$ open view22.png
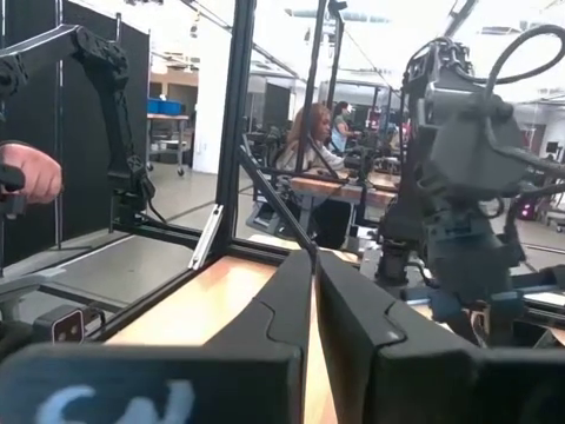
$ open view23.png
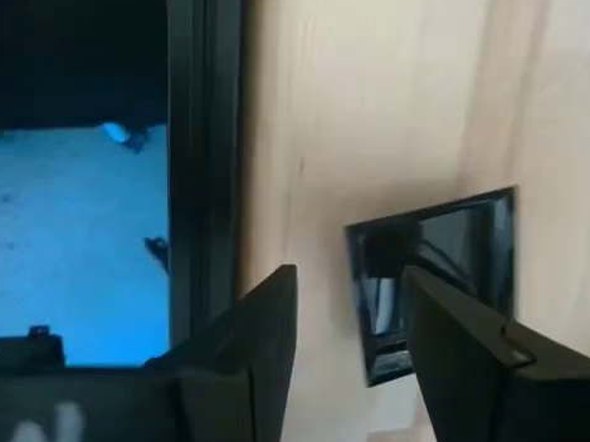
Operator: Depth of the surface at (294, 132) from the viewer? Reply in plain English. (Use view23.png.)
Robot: Close to 0.13 m.
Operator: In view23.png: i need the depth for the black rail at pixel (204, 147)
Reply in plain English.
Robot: Maybe 0.12 m.
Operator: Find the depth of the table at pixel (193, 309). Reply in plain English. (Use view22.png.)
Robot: Approximately 0.59 m.
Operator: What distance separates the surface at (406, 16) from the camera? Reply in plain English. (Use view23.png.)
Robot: It's 0.13 m away.
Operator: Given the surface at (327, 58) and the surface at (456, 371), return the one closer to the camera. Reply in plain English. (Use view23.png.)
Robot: The surface at (456, 371), I think.
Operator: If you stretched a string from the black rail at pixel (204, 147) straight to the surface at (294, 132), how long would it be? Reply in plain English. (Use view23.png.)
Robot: My estimate is 0.03 m.
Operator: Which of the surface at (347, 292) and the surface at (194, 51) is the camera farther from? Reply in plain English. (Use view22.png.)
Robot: The surface at (194, 51) is deeper.
